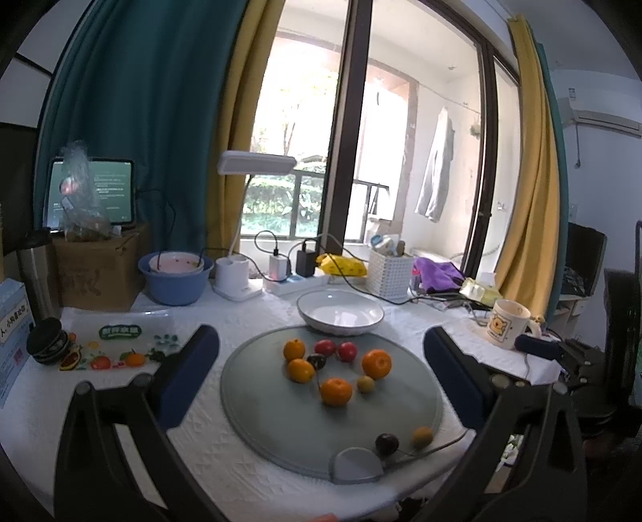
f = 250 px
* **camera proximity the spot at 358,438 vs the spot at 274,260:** spot at 358,438
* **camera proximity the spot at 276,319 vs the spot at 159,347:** spot at 159,347
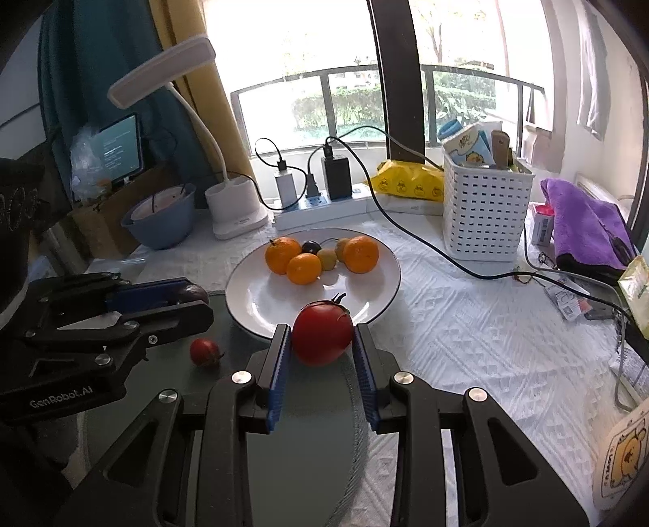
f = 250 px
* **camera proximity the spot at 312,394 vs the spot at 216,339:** spot at 312,394
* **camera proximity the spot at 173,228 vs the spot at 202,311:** spot at 202,311
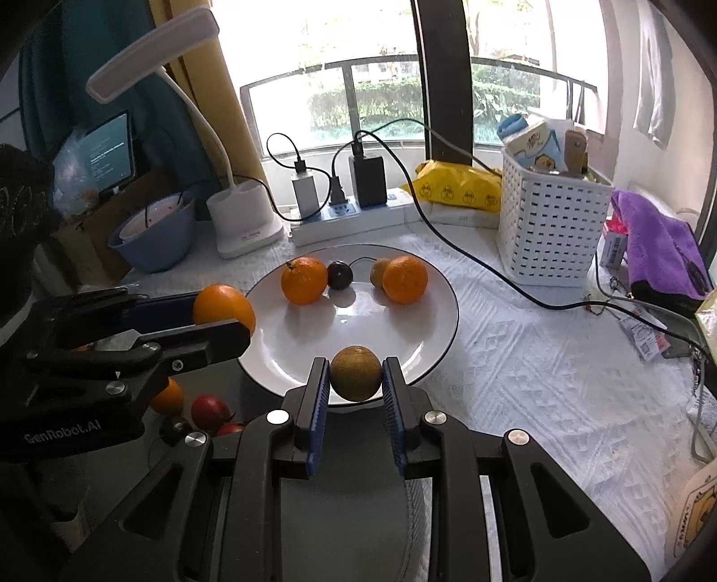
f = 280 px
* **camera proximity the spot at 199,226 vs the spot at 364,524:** spot at 364,524
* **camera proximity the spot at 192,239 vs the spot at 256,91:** spot at 192,239
